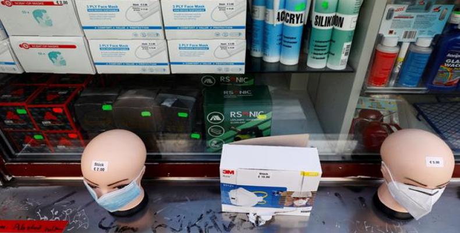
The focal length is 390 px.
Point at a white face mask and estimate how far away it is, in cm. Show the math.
Pixel: (413, 196)
Endpoints: (385, 181), (432, 206)
Apparent size = √((432 − 385)² + (206 − 181)²) = 53 px
Physical size ≈ 12.1 cm
Distance from the camera = focal length × physical size ÷ apparent size = 390 × 12.1 ÷ 53 = 89.0 cm
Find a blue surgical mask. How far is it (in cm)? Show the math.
Pixel: (117, 196)
Endpoints: (96, 201), (140, 190)
Apparent size = √((140 − 96)² + (201 − 190)²) = 45 px
Physical size ≈ 10.7 cm
Distance from the camera = focal length × physical size ÷ apparent size = 390 × 10.7 ÷ 45 = 92.7 cm
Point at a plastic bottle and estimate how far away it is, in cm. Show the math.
Pixel: (383, 62)
Endpoints: (375, 85), (392, 36)
Apparent size = √((392 − 375)² + (85 − 36)²) = 52 px
Physical size ≈ 12.4 cm
Distance from the camera = focal length × physical size ÷ apparent size = 390 × 12.4 ÷ 52 = 93.0 cm
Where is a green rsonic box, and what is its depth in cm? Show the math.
Pixel: (236, 115)
Endpoints: (205, 128), (271, 99)
Apparent size = √((271 − 205)² + (128 − 99)²) = 72 px
Physical size ≈ 18.3 cm
Distance from the camera = focal length × physical size ÷ apparent size = 390 × 18.3 ÷ 72 = 99.1 cm
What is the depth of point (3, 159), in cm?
105.0
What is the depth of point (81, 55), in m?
0.86
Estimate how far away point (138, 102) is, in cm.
98.2
